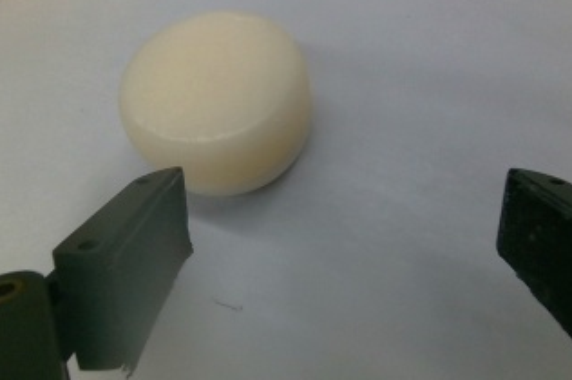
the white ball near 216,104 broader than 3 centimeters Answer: yes
